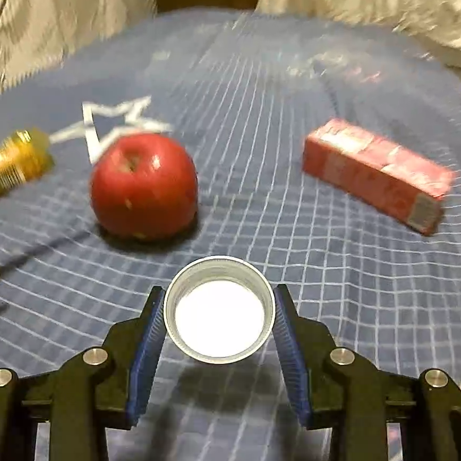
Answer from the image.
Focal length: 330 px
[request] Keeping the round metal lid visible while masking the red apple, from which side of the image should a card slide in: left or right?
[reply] left
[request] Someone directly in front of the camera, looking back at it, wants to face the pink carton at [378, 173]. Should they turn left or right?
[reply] left
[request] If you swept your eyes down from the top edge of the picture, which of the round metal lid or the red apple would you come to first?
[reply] the red apple
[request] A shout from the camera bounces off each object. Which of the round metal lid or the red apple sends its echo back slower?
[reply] the red apple
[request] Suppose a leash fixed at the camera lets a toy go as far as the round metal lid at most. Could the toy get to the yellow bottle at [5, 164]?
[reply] no
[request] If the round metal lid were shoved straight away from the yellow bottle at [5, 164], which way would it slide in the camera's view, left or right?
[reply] right
